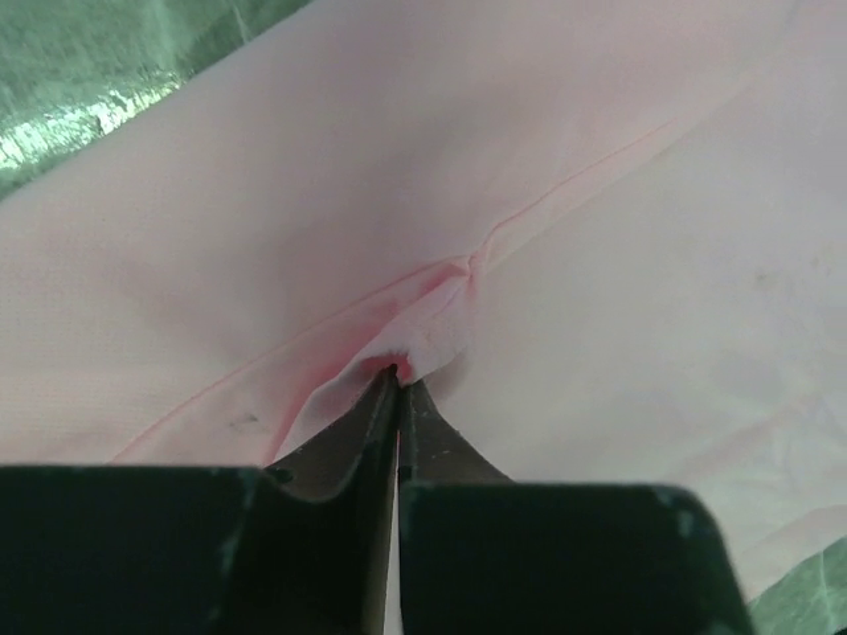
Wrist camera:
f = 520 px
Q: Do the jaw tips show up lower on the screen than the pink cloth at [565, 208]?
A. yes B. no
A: A.
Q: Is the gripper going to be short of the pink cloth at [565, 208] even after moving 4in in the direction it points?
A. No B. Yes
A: A.
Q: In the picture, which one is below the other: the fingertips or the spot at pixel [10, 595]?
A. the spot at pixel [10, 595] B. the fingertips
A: A.
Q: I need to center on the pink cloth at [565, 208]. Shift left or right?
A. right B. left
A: A.
